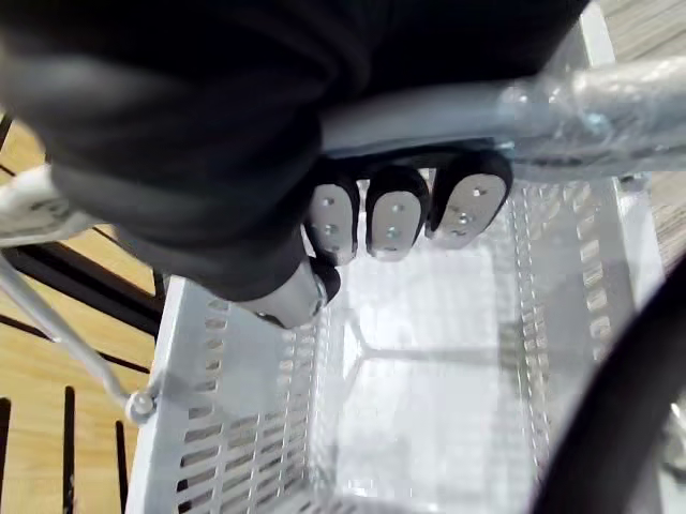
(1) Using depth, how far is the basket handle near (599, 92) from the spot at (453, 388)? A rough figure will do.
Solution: 30 centimetres
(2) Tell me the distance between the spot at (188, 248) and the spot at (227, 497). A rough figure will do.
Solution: 25 centimetres
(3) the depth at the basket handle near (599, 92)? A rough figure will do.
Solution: 6 centimetres
